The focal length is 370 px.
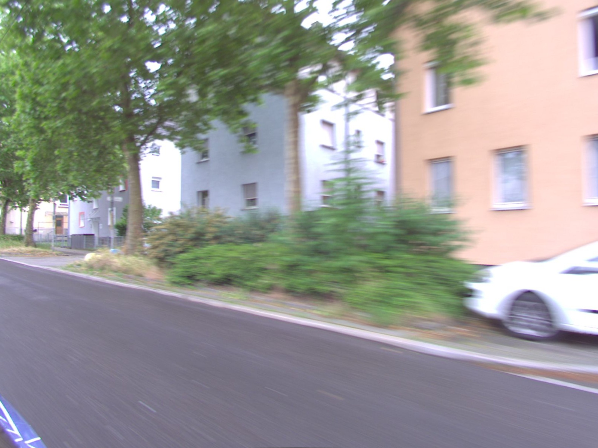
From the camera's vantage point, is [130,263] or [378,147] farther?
[378,147]

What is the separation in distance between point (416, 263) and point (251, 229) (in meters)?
4.22

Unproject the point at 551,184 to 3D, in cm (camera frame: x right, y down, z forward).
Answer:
(627, -95, 926)

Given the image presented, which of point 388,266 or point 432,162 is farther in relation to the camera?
point 432,162

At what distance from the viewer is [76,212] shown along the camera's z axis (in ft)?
130

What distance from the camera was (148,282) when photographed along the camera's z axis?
9.72 meters

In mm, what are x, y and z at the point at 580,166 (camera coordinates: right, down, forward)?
(6675, -1328, 8861)

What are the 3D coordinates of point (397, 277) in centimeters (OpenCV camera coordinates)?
(147, 78, 555)

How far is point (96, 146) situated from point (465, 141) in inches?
527

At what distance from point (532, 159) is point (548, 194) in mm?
974

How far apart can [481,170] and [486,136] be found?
0.91 m

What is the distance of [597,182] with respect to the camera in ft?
29.0

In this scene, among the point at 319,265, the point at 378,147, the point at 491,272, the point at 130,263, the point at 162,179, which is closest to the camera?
the point at 491,272

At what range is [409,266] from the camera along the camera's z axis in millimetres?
5874

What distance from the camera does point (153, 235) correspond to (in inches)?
388

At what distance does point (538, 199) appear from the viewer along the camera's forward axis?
939 centimetres

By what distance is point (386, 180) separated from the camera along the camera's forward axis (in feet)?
66.7

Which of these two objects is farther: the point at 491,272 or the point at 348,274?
the point at 348,274

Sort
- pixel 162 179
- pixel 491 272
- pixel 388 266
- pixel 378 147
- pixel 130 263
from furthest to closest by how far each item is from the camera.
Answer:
pixel 162 179 > pixel 378 147 > pixel 130 263 > pixel 388 266 > pixel 491 272

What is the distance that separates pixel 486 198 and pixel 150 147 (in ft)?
38.8

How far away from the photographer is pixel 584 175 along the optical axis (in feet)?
28.9

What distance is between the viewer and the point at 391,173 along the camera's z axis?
2084cm

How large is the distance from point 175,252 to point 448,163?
8.14 metres
